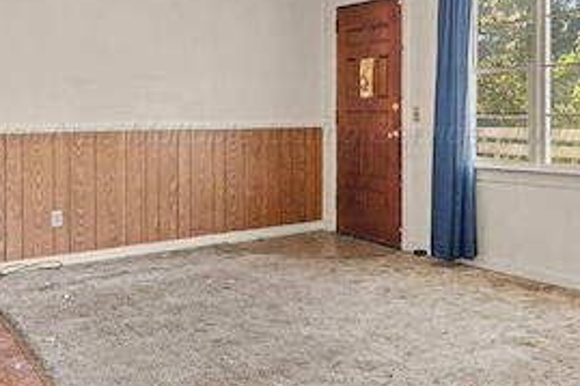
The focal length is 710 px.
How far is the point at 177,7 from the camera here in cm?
587

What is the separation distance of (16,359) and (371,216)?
132 inches

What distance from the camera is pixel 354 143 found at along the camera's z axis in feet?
20.9

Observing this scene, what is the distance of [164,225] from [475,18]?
9.71 feet

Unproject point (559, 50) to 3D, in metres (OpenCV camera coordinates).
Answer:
(1.78, -0.94, 4.43)

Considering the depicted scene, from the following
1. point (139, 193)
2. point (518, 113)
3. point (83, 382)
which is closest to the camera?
point (83, 382)

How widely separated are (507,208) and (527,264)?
0.41 meters

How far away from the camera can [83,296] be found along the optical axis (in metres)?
4.55

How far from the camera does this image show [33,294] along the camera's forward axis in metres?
4.62

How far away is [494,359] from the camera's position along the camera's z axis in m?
3.19

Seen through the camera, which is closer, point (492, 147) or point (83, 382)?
point (83, 382)

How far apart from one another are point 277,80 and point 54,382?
12.6 feet

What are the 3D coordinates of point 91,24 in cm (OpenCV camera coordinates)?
(-148, -129, 550)

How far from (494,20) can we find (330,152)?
7.36 feet

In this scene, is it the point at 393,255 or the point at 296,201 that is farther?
the point at 296,201

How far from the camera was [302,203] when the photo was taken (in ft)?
21.9

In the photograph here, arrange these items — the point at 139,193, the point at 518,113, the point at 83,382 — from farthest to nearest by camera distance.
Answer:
the point at 139,193, the point at 518,113, the point at 83,382

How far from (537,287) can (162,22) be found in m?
3.56

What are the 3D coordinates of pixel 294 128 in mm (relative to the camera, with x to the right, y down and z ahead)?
(61, -613, 6602)

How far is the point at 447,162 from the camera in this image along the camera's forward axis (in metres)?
5.16

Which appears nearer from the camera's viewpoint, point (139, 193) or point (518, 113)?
point (518, 113)

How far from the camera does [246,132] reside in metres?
6.33

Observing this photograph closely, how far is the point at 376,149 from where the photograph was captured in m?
6.09
